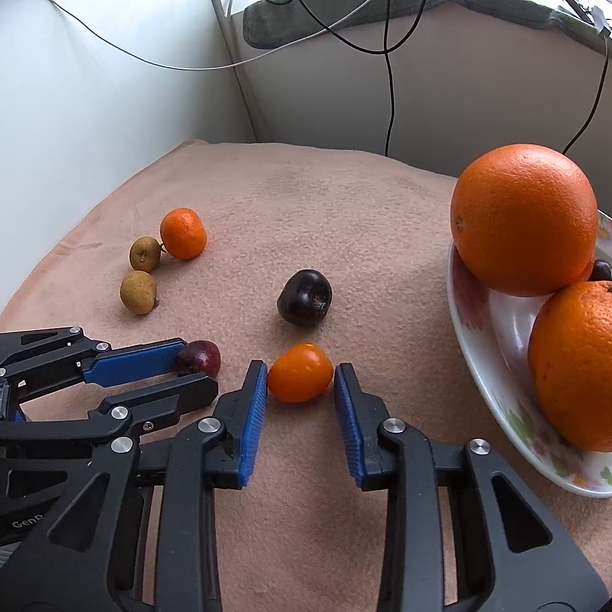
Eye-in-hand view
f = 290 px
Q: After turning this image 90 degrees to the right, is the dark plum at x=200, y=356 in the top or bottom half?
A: top
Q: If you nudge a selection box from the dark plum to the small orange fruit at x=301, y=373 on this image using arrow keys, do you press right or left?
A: right
